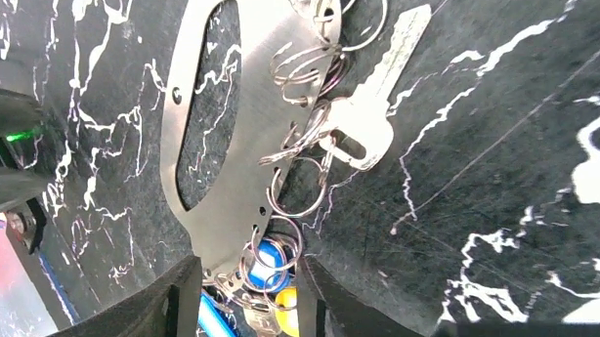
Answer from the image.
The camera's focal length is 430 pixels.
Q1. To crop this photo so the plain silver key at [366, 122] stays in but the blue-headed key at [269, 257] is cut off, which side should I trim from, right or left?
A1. left

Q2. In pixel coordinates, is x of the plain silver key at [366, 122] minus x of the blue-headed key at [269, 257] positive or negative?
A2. positive

